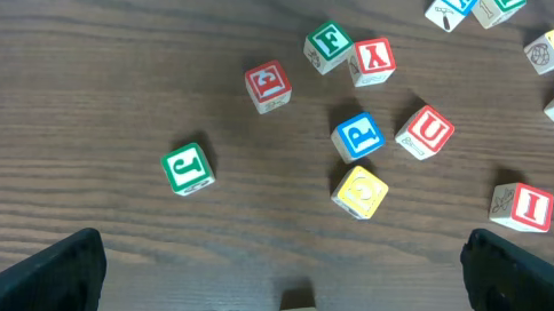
Asked which side of the green-edged cube @ (184, 164) the block @ (521, 209) is on, which answer would be a lie, left or right?
=> left
Would turning the camera to the right make the block @ (521, 209) drift toward the edge of the frame?
=> no
From the camera's view, does the green-edged cube @ (184, 164) add to the count of things on the gripper's left side?
=> yes
